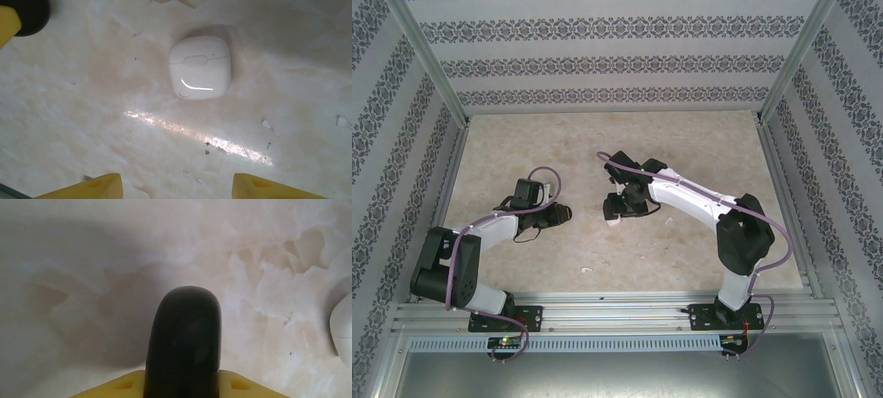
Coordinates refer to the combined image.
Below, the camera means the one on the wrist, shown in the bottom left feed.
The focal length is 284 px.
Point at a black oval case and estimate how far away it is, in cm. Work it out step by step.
Pixel: (183, 360)
Opposite edges: (146, 364), (217, 368)
Size in the image = sqrt((217 - 146)^2 + (368 - 364)^2) = 71 px
Real size ≈ 1.9 cm
Depth = focal length * real size / size in the image = 284 * 1.9 / 71 = 7.6 cm
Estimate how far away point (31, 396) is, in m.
0.098
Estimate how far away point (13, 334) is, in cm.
9.5
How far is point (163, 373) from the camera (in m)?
0.072
